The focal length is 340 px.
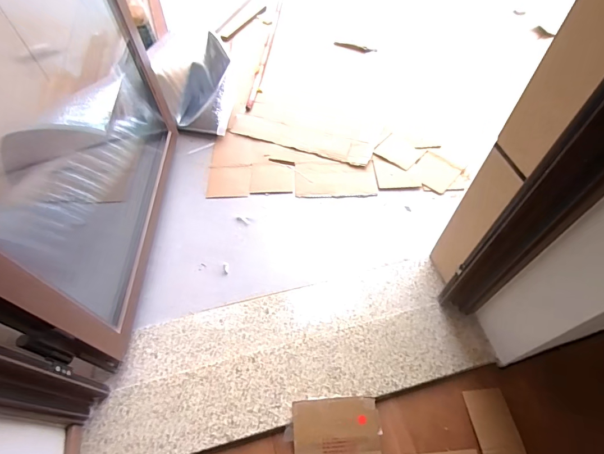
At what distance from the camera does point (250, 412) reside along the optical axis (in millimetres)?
715

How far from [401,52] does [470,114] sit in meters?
0.505

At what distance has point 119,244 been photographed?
1085mm

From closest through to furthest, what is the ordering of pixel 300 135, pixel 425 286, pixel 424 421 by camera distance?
pixel 424 421 → pixel 425 286 → pixel 300 135

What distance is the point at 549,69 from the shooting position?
1.630ft

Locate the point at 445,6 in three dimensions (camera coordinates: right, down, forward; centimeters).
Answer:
(83.2, -127.5, 198.9)

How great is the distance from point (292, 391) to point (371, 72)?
134.8 cm

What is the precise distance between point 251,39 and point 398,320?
1561 mm

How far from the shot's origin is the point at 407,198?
110.4 cm

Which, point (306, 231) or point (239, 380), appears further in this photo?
point (306, 231)

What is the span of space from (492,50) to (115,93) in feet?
5.047

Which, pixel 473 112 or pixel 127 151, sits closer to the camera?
pixel 127 151

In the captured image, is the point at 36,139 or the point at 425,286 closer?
the point at 425,286

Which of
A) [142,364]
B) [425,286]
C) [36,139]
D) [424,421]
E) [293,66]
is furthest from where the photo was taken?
[293,66]

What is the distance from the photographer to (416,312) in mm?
834

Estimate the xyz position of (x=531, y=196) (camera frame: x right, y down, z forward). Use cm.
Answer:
(33.6, -4.5, 49.5)

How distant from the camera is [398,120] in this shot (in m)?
1.297

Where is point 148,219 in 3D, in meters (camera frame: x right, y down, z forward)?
(-0.426, -0.019, 0.966)

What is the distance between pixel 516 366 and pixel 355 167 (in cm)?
73.3

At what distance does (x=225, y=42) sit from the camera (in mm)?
1714

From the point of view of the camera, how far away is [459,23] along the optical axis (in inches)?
69.67

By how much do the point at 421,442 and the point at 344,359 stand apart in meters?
0.222

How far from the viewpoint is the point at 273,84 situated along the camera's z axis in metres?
1.494
